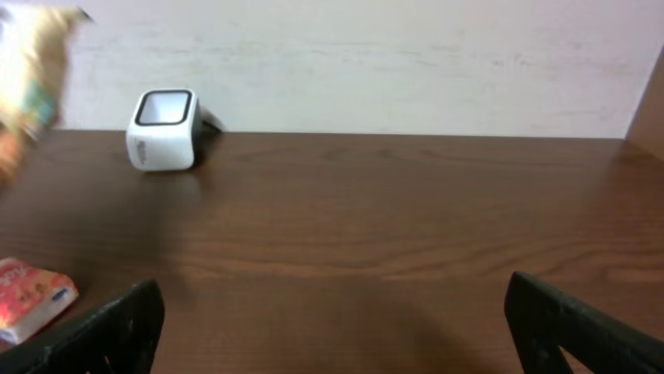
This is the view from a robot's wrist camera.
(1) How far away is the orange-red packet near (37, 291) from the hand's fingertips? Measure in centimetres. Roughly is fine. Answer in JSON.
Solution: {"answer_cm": 28}
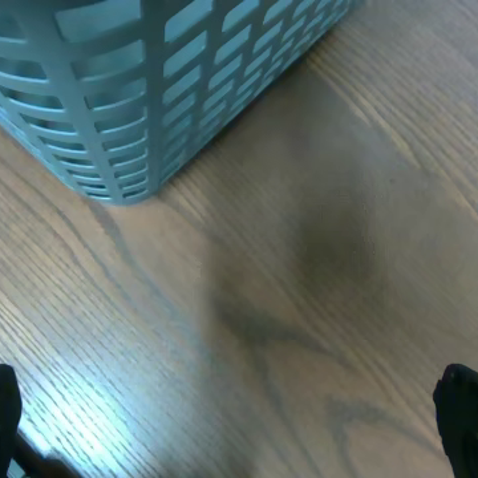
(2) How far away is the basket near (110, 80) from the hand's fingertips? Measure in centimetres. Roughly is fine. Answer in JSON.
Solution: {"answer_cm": 12}
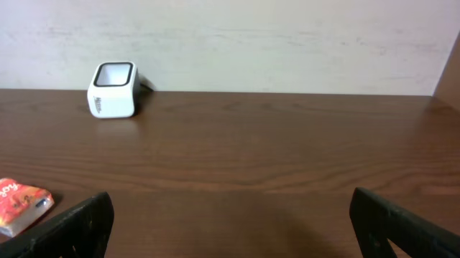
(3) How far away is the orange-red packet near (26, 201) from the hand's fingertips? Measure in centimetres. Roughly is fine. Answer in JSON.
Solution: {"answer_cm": 28}
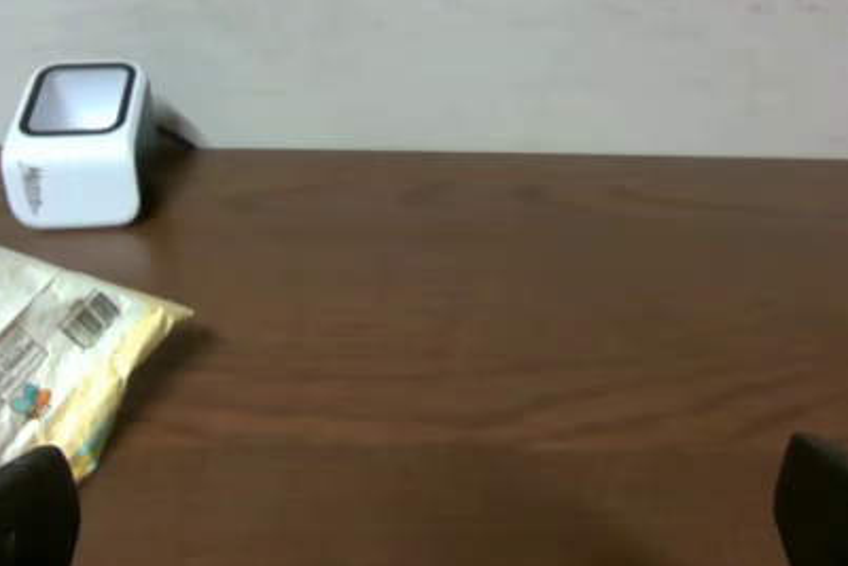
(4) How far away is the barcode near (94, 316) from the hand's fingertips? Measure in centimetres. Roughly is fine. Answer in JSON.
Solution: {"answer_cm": 24}
